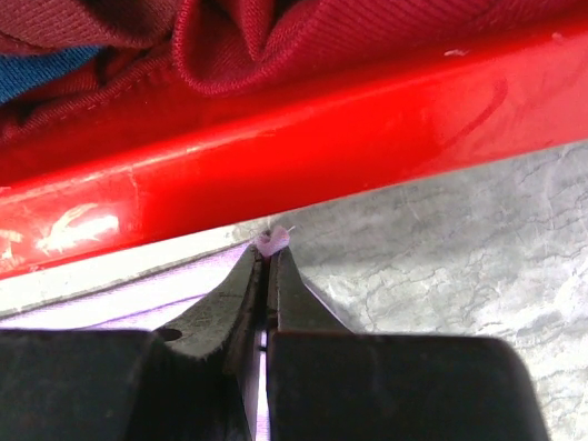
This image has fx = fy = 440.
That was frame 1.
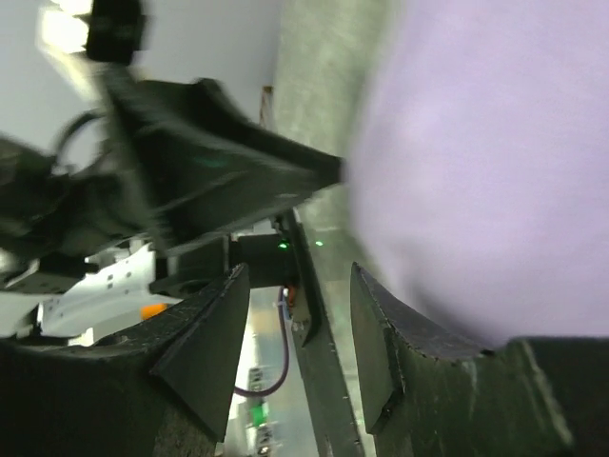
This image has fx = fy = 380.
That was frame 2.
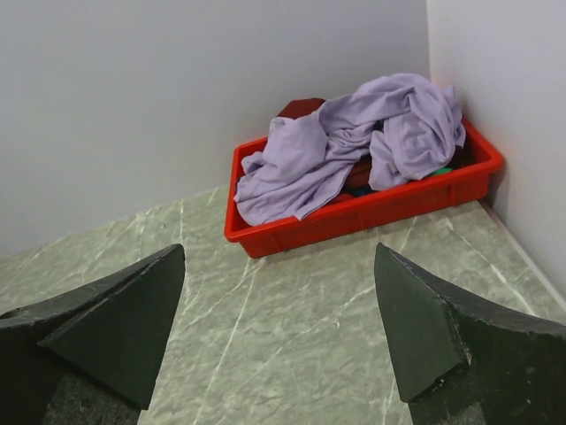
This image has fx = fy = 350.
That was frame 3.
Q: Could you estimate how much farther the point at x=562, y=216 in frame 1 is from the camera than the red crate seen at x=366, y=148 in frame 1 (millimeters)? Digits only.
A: 88
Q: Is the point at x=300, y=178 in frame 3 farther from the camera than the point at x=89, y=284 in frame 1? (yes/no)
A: yes
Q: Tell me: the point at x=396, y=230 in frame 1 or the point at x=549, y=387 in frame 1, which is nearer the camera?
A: point at x=396, y=230 in frame 1
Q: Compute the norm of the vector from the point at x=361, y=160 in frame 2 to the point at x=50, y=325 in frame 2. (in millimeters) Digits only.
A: 432
